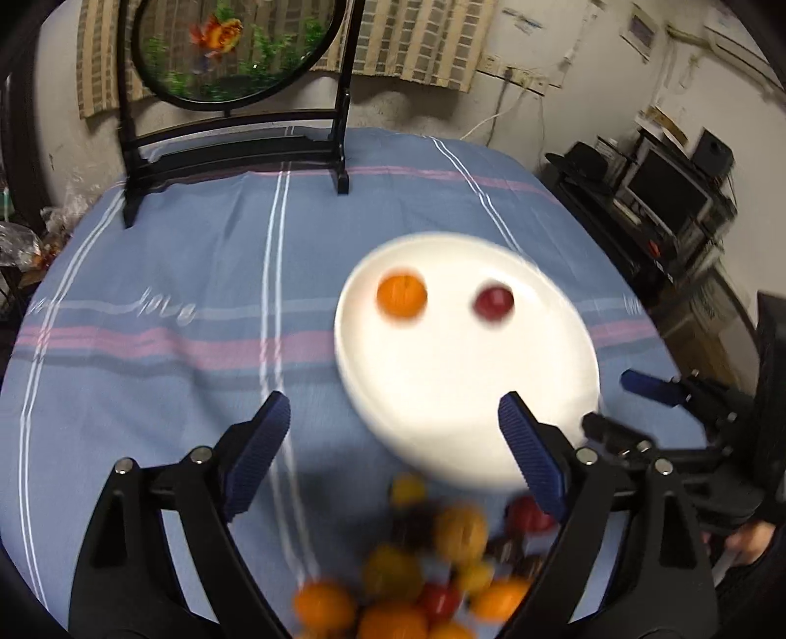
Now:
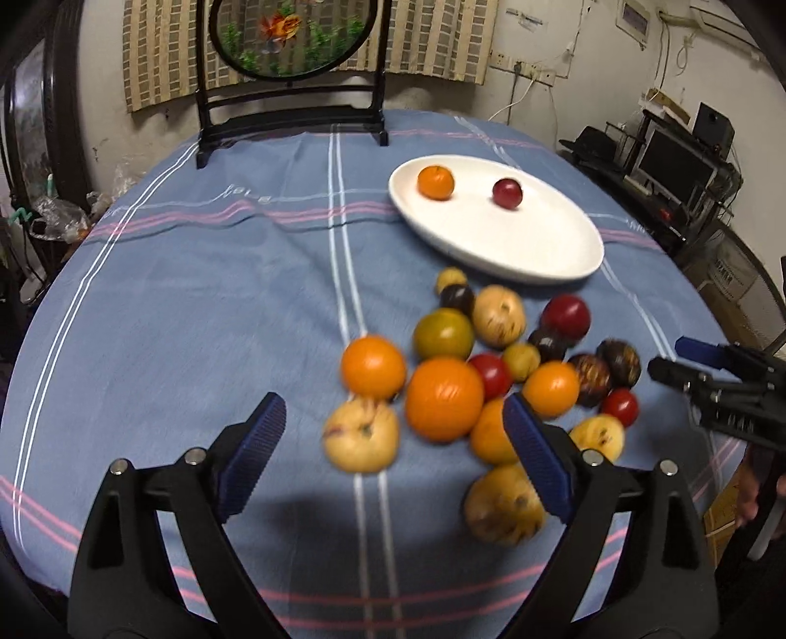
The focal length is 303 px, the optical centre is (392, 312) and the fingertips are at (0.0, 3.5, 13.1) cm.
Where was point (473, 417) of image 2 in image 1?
out of view
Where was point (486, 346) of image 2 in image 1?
[439, 568]
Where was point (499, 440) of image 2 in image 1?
out of view
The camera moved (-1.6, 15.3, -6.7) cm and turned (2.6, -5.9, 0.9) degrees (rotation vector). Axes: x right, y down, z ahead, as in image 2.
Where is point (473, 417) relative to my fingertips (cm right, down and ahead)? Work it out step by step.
In image 1: out of view, so can't triangulate
Depth by eye ~ 14.7 cm
Right of the camera ~ 4.2 cm
Down from the camera ~ 5.5 cm
Offset = (right, down, depth) - fingertips = (4.2, 5.5, 14.7) - (0.0, 3.5, 13.1) = (4.2, 2.0, 1.6) cm
Would the fingertips close on that exact spot? no
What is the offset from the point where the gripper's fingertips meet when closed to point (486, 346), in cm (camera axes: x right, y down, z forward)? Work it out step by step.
In image 1: (439, 568)
Lens distortion: too large to triangulate
Depth by eye ~ 21.2 cm
Right of the camera ~ 6.8 cm
Down from the camera ~ 2.5 cm
Offset = (right, down, depth) - fingertips = (6.8, 2.5, 21.2) - (0.0, 3.5, 13.1) = (6.8, -1.0, 8.1) cm
Would the fingertips close on that exact spot? no
